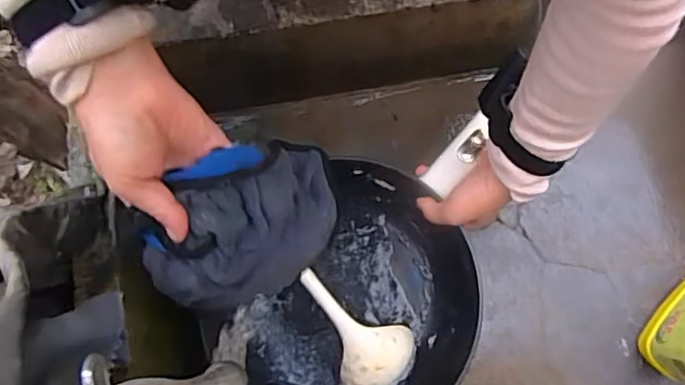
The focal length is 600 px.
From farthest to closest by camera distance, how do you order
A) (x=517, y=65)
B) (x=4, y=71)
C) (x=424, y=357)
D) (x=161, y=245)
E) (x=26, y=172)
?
(x=26, y=172) > (x=4, y=71) > (x=424, y=357) > (x=517, y=65) > (x=161, y=245)

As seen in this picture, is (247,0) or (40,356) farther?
(247,0)

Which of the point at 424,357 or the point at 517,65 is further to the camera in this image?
the point at 424,357

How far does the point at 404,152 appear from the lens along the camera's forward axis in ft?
2.46

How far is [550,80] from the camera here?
400mm

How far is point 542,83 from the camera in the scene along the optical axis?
410mm

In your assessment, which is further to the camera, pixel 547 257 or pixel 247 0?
pixel 547 257

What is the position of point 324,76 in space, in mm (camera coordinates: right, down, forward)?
(-20, -139, 718)

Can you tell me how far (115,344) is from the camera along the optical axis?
296 mm

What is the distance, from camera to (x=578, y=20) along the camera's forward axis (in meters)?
0.35

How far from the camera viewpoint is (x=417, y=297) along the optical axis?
2.177 ft

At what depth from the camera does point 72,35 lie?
1.217ft

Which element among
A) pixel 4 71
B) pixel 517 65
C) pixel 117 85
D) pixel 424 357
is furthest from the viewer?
pixel 4 71

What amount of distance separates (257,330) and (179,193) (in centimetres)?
27.3

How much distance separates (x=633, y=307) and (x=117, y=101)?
0.61 metres

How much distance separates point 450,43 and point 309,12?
18.3 cm

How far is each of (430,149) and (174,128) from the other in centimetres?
39.3

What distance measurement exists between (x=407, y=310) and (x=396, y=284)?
0.03m

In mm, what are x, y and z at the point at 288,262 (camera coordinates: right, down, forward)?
(-41, 55, 492)

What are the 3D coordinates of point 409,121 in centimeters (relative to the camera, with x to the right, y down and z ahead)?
(8.7, -9.1, 76.0)

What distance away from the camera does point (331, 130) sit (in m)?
0.77

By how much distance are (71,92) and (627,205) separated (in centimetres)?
62.3

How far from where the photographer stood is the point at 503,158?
0.50 meters
